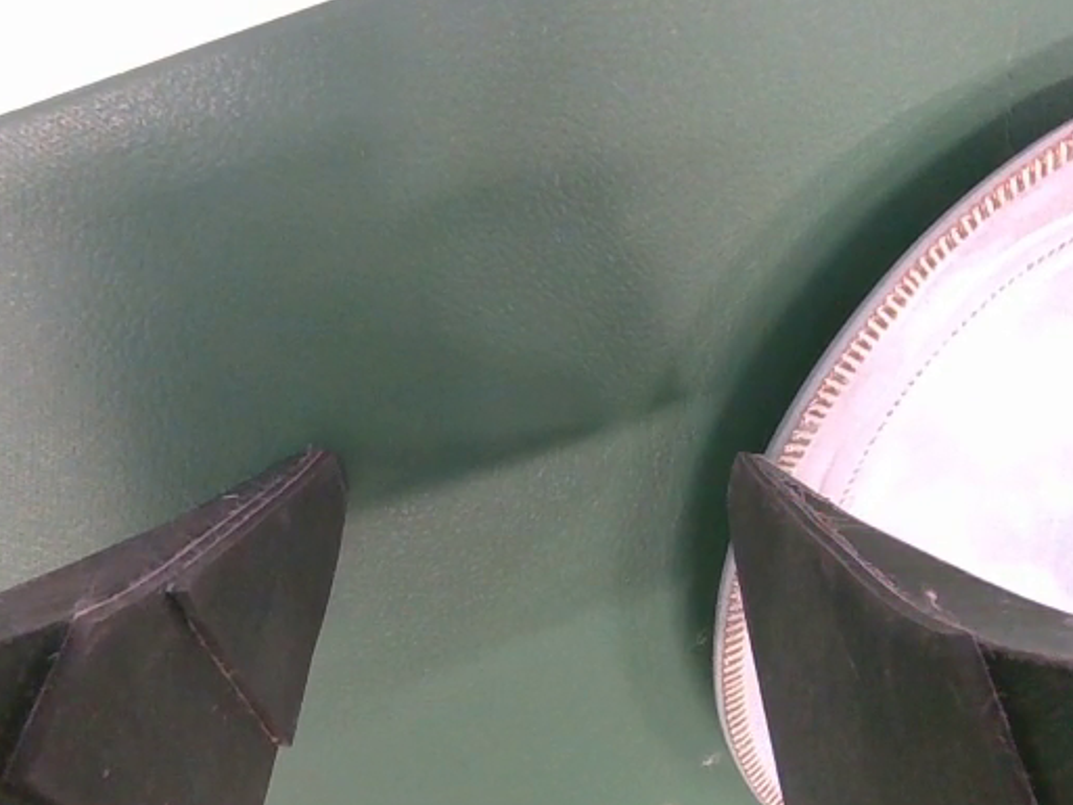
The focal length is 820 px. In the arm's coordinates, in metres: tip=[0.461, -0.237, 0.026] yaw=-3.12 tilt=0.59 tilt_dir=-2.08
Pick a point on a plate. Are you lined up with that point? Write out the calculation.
Plate: pixel (1032, 356)
Where the gripper would land: (521, 443)
Error right in the picture ≈ 0.121 m
Error up in the picture ≈ 0.004 m
Picture right, in the arm's axes = (cos(yaw), sin(yaw)) = (cos(-3.12), sin(-3.12)) = (-1.000, -0.022)
Picture up, in the arm's axes = (-sin(yaw), cos(yaw)) = (0.022, -1.000)
Move = error right · picture right + error up · picture up = 0.121 · (-1.000, -0.022) + 0.004 · (0.022, -1.000) = (-0.121, -0.007) m
Target = tip + move = (0.461, -0.237) + (-0.121, -0.007) = (0.340, -0.244) m
Distance to move = √((-0.121)² + (-0.007)²) = 0.121 m
Lined up (within 0.02 m)? 0.121 ≥ 0.02, so no
